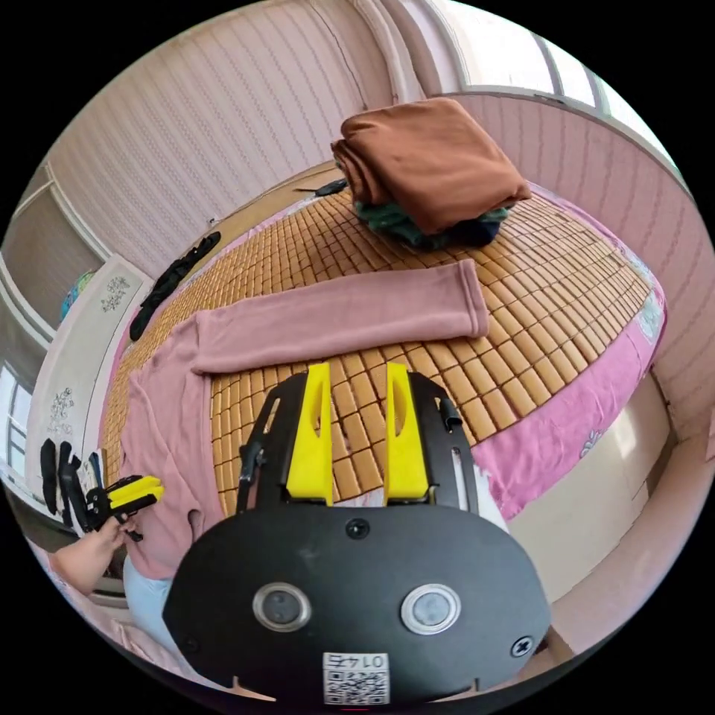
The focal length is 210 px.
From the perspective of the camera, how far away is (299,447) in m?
0.07

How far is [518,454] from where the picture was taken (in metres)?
0.15

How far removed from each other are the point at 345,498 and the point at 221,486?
0.18 metres

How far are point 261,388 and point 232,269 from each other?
0.46m

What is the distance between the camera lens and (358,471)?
184 millimetres

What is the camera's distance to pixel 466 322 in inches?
7.95

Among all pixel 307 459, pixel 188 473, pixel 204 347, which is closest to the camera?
pixel 307 459

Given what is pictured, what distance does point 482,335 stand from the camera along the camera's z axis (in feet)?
0.65

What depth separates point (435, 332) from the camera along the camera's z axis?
21.3cm

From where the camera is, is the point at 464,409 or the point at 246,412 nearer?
the point at 464,409

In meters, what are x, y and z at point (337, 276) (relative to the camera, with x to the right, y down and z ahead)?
(-0.036, -0.146, 0.325)

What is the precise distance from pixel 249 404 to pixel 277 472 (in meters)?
0.23

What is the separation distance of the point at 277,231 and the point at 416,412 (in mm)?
671

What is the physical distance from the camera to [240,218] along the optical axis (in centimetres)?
82.3

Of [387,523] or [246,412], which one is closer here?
[387,523]

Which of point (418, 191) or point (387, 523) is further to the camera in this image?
point (418, 191)

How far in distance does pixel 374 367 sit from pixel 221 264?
67.4 cm

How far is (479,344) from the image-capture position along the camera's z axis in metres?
0.20

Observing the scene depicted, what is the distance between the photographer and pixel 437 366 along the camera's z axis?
208 millimetres

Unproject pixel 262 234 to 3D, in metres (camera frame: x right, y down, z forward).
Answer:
(-0.312, -0.420, 0.554)

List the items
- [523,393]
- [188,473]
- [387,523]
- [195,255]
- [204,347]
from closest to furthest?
[387,523]
[523,393]
[188,473]
[204,347]
[195,255]

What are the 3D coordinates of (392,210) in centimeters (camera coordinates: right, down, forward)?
(5.2, -23.8, 26.8)

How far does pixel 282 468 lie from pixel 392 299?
0.23 metres
